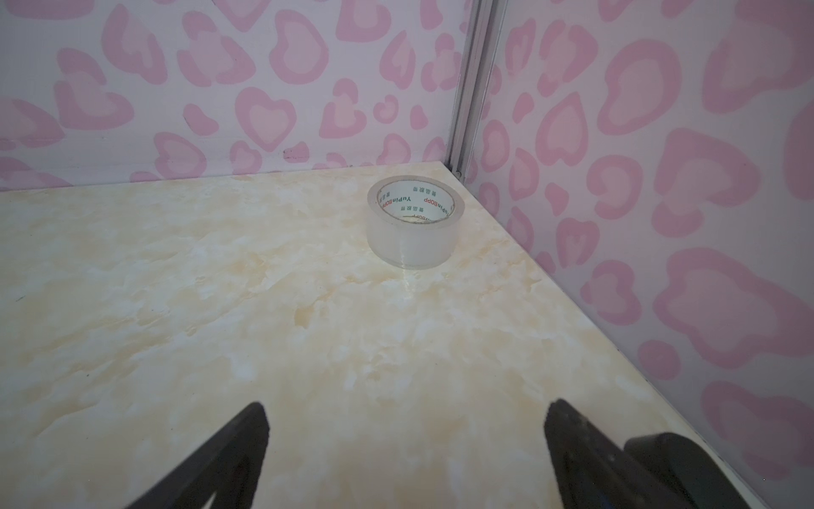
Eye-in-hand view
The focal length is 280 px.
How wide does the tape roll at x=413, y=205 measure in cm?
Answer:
8.8 cm
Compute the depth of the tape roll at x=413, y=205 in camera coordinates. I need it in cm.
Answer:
33.8 cm
